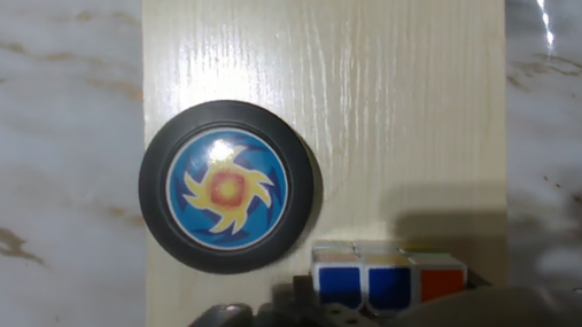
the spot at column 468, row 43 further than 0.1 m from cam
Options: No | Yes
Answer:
Yes
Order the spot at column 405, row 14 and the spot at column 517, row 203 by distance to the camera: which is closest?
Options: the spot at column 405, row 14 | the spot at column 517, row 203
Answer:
the spot at column 405, row 14
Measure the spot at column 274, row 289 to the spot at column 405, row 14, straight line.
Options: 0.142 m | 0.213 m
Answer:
0.142 m
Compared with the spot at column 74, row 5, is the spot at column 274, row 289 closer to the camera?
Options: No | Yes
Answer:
Yes
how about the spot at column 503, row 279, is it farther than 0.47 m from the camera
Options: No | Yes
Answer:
No
